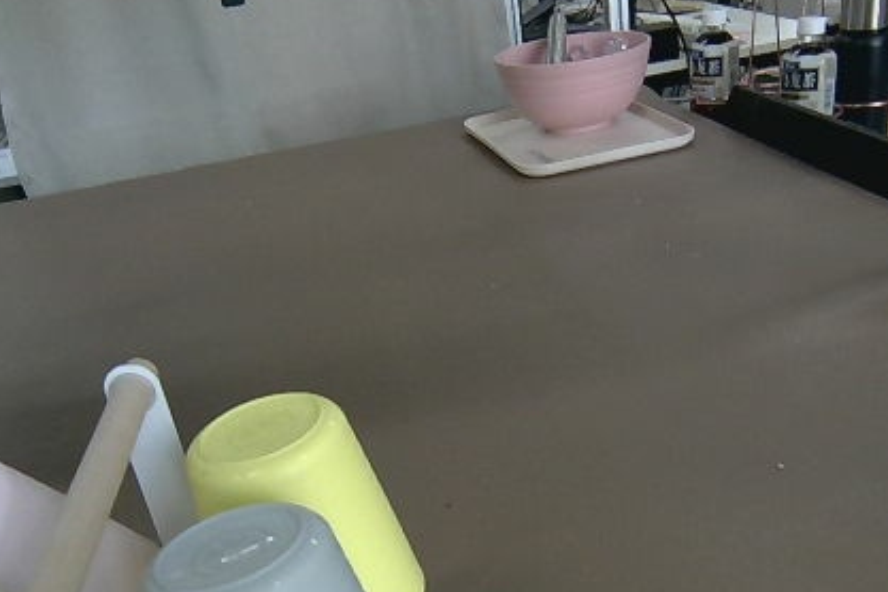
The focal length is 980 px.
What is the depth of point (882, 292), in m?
0.737
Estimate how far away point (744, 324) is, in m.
0.724
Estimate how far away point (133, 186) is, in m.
1.346
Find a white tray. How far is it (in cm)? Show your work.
Position in the image: (535, 152)
Edge pixels: (485, 144), (693, 134)
Apparent size = √((693 − 485)² + (144 − 134)²) = 208 px
Physical size ≈ 25.5 cm
Distance from the camera = focal length × physical size ÷ apparent size = 980 × 25.5 ÷ 208 = 120.1 cm
